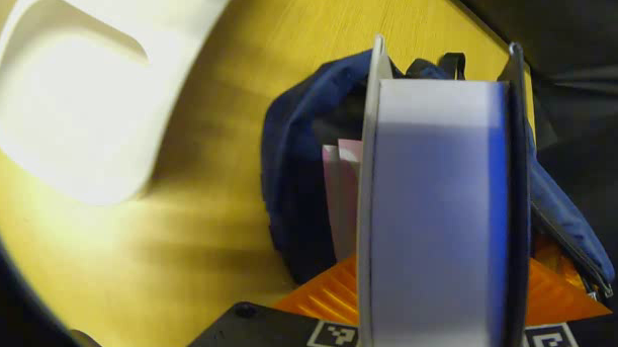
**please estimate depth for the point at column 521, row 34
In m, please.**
Estimated at 0.479 m.

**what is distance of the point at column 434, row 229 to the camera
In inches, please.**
The camera is 2.9 in from the point at column 434, row 229.

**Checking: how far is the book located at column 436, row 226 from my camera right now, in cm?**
I'd estimate 7.2 cm.

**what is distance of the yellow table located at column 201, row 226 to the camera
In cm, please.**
About 30.6 cm.

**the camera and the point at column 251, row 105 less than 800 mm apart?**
yes

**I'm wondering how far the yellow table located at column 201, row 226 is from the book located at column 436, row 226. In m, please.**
Close to 0.275 m.

